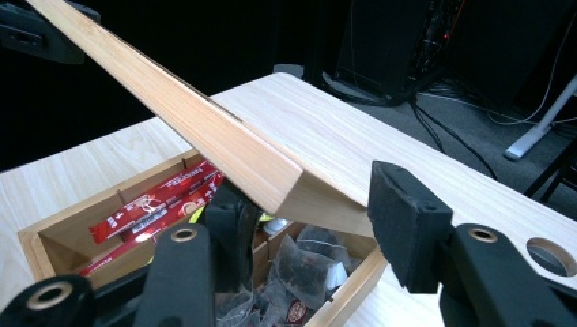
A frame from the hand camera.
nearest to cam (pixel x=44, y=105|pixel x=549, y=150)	Pixel x=44, y=105
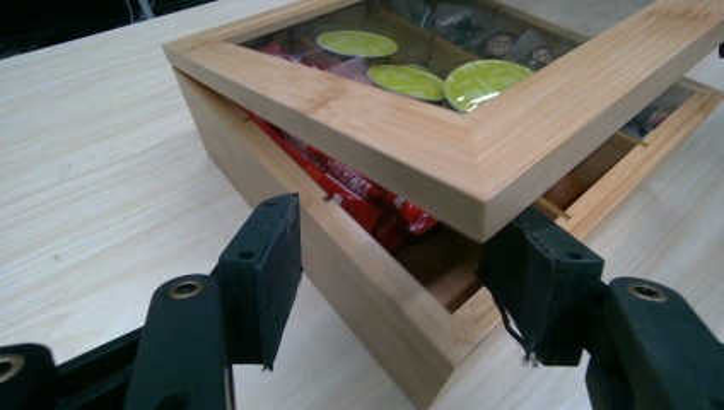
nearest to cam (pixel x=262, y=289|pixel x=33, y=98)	Pixel x=262, y=289
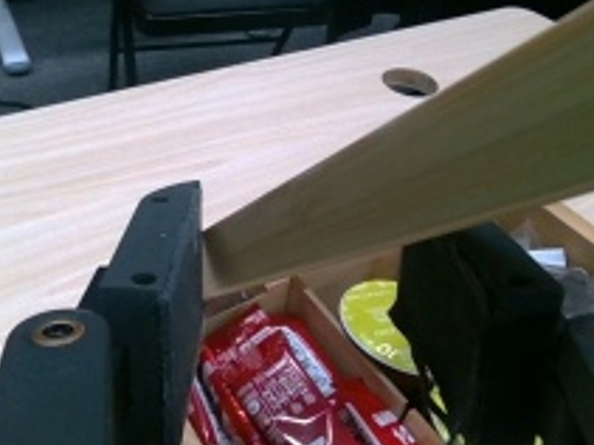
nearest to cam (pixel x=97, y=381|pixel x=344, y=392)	Pixel x=97, y=381
